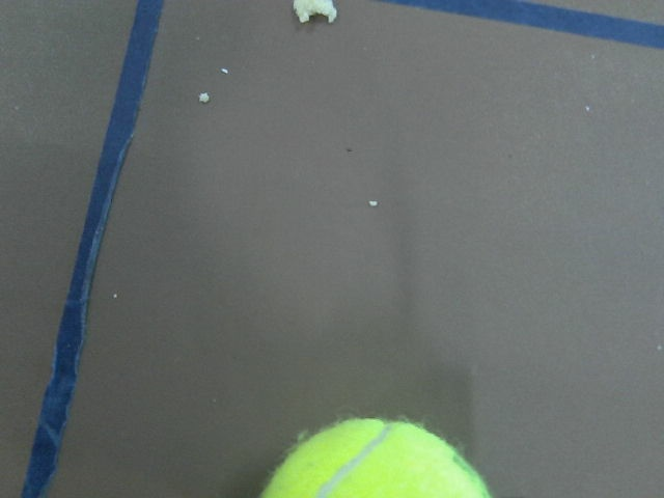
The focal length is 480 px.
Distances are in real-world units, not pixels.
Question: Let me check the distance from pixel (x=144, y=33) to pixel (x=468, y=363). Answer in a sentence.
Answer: In the real scene, pixel (x=144, y=33) and pixel (x=468, y=363) are separated by 6.8 inches, point to point.

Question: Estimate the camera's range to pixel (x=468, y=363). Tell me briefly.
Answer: Pixel (x=468, y=363) lies at roughly 6.8 inches from the camera.

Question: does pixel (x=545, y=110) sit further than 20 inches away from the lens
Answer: No

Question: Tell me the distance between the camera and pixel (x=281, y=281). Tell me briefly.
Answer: The distance from the camera to pixel (x=281, y=281) is 6.9 inches.

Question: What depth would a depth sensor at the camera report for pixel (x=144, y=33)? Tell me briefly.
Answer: Looking through the camera, pixel (x=144, y=33) is about 7.3 inches away.

